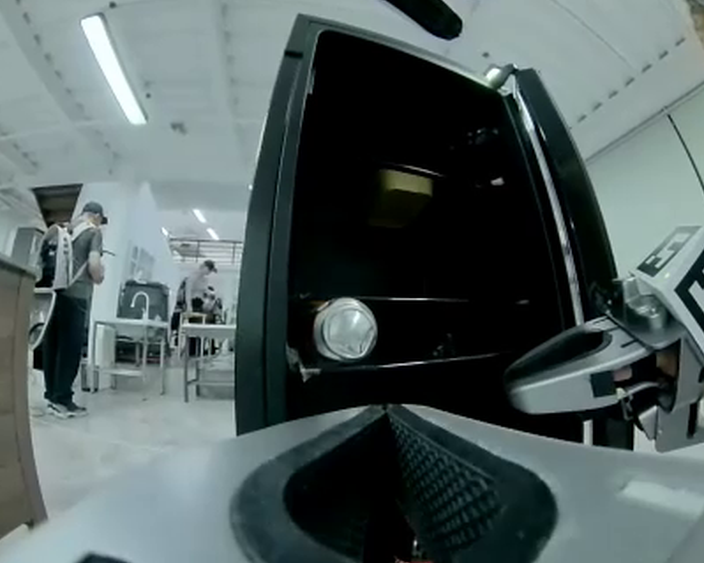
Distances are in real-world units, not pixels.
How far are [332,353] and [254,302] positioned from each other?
8.4cm

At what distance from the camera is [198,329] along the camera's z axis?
8.801 feet

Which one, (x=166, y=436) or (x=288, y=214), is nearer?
(x=288, y=214)

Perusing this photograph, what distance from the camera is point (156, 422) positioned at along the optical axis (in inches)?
68.66

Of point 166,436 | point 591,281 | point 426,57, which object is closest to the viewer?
point 591,281

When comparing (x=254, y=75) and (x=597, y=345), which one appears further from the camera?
(x=254, y=75)

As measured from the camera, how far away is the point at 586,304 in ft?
0.837

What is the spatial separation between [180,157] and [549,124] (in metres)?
4.196

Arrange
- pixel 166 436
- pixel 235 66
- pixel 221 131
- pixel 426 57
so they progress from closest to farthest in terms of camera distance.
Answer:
pixel 426 57
pixel 166 436
pixel 235 66
pixel 221 131

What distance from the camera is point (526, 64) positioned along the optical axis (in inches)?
70.49

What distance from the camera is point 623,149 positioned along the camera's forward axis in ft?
6.481

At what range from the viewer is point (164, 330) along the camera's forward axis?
116.01 inches

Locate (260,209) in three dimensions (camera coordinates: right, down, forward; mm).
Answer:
(-78, -60, 217)

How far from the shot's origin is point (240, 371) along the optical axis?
7.23 inches

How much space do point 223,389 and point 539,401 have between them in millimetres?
3301

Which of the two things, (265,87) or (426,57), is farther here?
(265,87)

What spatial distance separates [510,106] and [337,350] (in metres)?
0.475

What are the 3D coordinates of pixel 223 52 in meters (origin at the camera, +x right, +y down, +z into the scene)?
(-1.169, -1.929, 1.773)

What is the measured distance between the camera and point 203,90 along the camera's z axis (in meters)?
2.275

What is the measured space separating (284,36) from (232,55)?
0.539 metres

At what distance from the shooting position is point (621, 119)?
1.814m

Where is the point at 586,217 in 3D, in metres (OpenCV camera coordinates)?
(0.298, -0.080, 0.260)

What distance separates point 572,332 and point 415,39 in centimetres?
266.9
